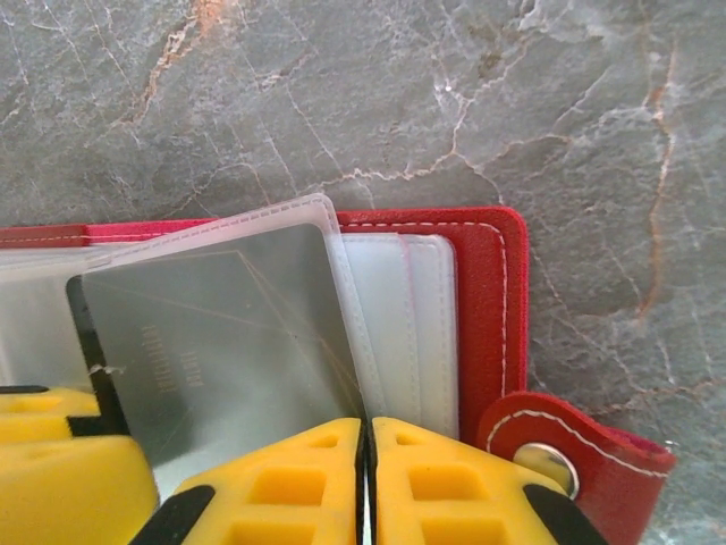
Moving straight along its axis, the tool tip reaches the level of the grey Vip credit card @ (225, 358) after 0.006 metres.
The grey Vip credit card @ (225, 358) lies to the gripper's left.
